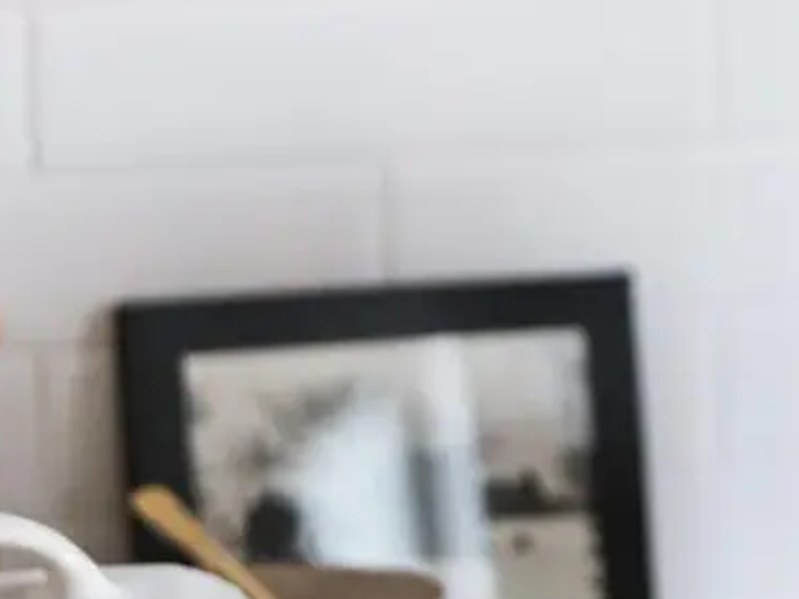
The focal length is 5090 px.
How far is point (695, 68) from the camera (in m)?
1.51
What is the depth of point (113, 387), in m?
1.46
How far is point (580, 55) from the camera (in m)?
1.49
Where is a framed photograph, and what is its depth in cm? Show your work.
Pixel: (413, 439)
Edges: (120, 372), (643, 495)
Size in pixels = sqrt((643 - 120)**2 + (495 - 372)**2) = 537 px
Actual size ~ 15.6 cm
Depth = focal length * actual size / size in pixels = 5090 * 15.6 / 537 = 147.9 cm
